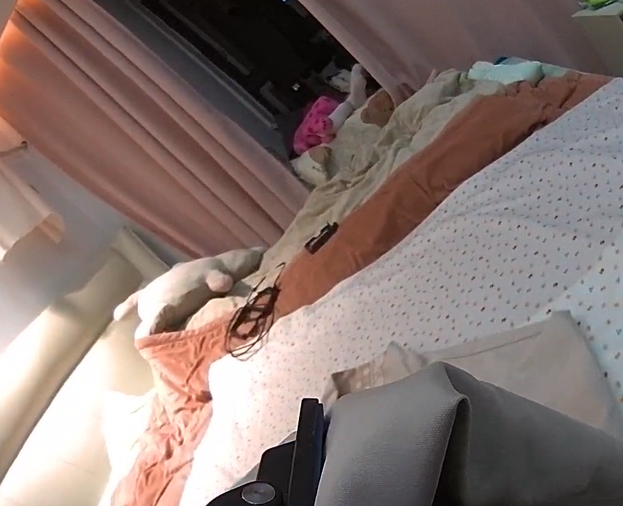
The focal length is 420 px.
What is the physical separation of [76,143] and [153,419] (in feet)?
4.746

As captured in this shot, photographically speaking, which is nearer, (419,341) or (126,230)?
(419,341)

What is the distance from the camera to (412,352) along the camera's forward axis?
58.0 cm

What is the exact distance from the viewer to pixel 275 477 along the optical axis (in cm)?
8.3

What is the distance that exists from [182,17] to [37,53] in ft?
3.417

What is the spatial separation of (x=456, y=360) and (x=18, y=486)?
4.305 feet

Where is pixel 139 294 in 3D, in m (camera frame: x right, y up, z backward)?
(-0.684, -0.150, -1.555)

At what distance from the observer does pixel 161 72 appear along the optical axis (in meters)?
1.654

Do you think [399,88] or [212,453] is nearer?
[212,453]

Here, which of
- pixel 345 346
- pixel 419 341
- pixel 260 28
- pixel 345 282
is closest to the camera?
pixel 419 341

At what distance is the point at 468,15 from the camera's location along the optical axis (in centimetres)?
135.5

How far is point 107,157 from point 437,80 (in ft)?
5.106

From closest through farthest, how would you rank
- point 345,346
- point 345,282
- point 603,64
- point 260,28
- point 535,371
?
point 535,371
point 345,346
point 345,282
point 603,64
point 260,28

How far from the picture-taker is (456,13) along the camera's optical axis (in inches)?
53.69

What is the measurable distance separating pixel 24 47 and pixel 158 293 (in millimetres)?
1555

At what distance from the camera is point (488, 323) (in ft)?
1.696

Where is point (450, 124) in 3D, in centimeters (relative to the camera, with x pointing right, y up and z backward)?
(34.7, 33.6, -99.3)

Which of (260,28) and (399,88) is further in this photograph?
(260,28)

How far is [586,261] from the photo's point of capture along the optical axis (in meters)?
0.437

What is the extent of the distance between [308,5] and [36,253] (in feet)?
5.391

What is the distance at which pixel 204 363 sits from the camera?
1.224m

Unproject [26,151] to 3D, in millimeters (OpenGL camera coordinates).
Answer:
(-1630, 639, -1950)

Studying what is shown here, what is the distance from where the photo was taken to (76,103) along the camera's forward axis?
5.731 ft
